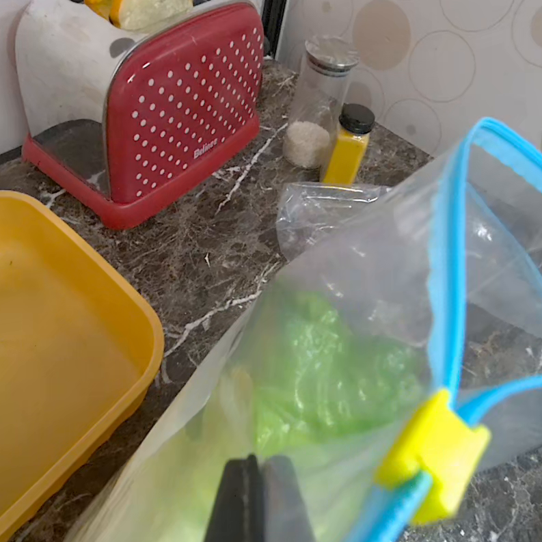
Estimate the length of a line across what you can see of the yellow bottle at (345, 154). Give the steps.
True span ~ 10.0 cm
Opposite edges: (336, 184), (362, 105)
Apparent span = sqrt((362 - 336)**2 + (184 - 105)**2) = 83 px
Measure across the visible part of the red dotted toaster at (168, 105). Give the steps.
True span ~ 27.1 cm
Opposite edges: (25, 109), (255, 104)
Apparent span = sqrt((255 - 25)**2 + (109 - 104)**2) = 230 px
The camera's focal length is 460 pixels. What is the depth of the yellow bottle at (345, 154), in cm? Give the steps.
Distance = focal length * true span / apparent span = 460 * 10.0 / 83 = 55.4 cm
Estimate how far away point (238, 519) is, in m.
0.07
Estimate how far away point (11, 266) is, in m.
0.46
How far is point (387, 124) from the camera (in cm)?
82.7
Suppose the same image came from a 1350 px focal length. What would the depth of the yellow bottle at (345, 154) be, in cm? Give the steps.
Distance = focal length * true span / apparent span = 1350 * 10.0 / 83 = 162.7 cm
